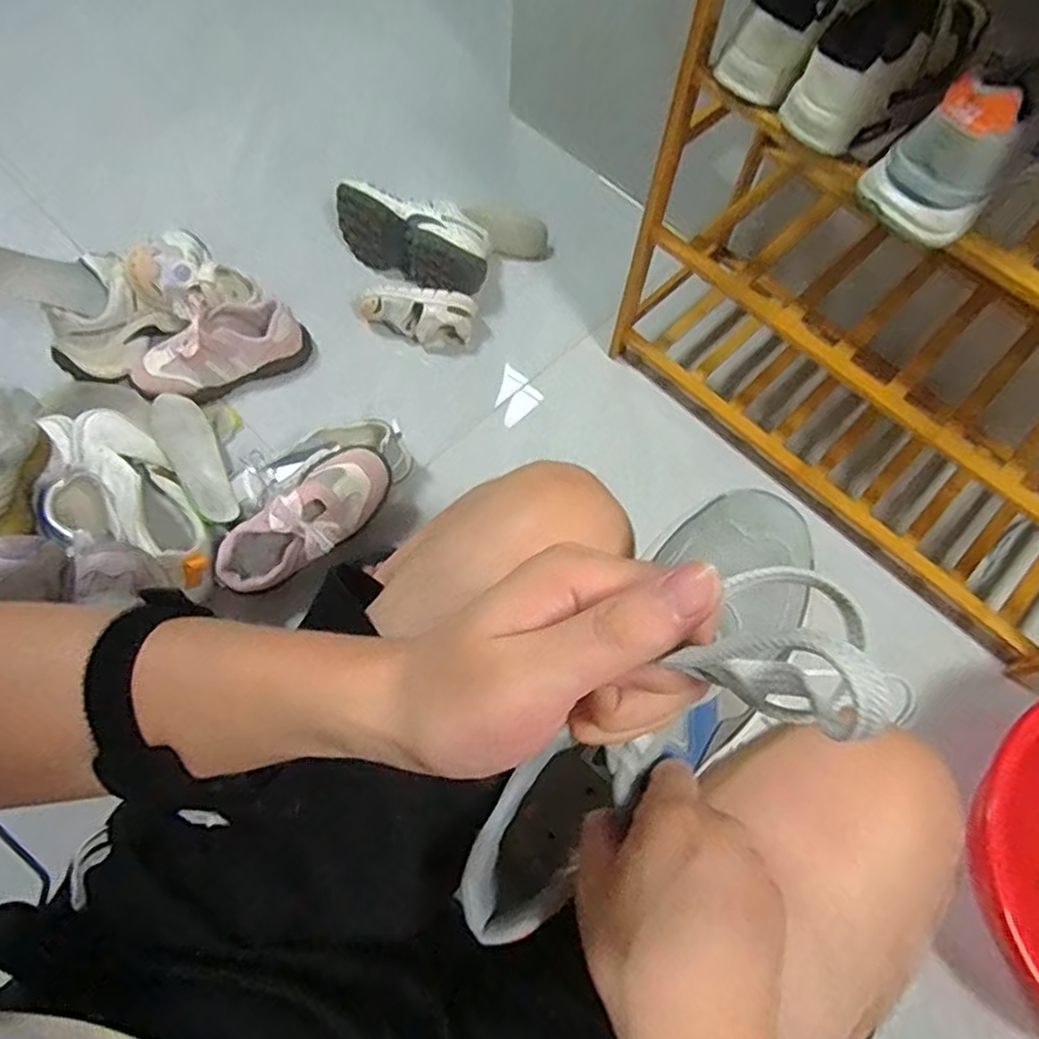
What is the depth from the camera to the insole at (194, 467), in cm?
87.7
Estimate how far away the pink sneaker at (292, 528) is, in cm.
82.5
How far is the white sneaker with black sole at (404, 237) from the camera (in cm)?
103.7
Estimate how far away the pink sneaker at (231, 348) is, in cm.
96.1
